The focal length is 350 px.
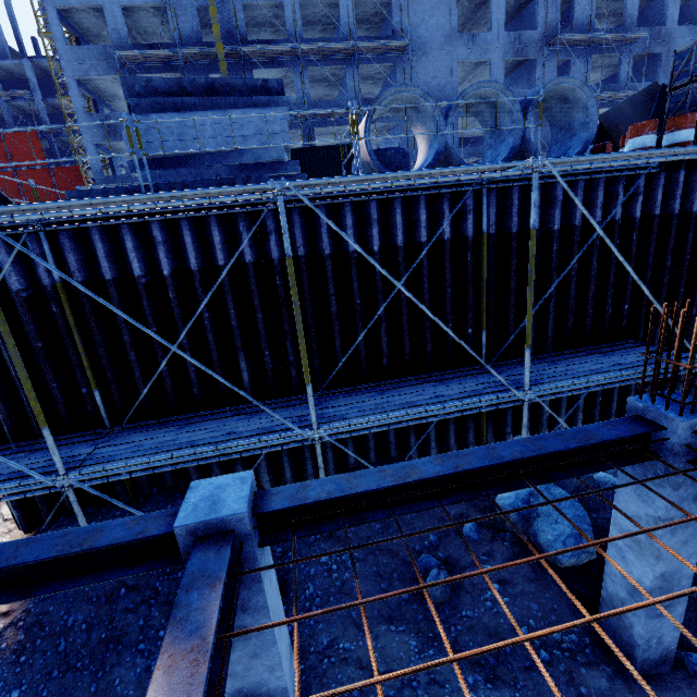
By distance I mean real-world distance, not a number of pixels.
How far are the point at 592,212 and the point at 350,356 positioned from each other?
616cm

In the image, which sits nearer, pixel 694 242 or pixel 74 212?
pixel 74 212

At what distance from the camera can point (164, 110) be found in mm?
8891

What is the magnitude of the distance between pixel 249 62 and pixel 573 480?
32.1 metres

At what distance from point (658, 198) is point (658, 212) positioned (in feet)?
1.00

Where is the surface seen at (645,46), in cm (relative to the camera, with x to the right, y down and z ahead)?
(2537, -2584, 2980)

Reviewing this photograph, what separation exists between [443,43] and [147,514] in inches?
1420

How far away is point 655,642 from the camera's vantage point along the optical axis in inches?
179

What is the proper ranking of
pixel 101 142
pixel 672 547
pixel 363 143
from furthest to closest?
pixel 101 142 > pixel 363 143 > pixel 672 547

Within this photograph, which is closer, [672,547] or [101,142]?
[672,547]

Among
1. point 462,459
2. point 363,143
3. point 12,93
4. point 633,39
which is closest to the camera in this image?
point 462,459

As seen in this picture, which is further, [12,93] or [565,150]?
[12,93]

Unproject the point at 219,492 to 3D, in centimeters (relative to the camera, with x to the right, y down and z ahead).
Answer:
(-122, 136, 328)

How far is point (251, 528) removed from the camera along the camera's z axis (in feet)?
10.1

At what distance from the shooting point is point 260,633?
11.1 feet

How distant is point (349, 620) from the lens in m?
5.44

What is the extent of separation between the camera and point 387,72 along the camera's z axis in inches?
1156

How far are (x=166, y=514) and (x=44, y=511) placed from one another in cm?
636

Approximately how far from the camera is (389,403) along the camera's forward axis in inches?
266

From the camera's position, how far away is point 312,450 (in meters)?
8.01

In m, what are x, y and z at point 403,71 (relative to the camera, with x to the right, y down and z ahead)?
(4.26, -21.49, 27.02)

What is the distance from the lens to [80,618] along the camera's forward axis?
5562mm

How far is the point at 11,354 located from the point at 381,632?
22.0 ft
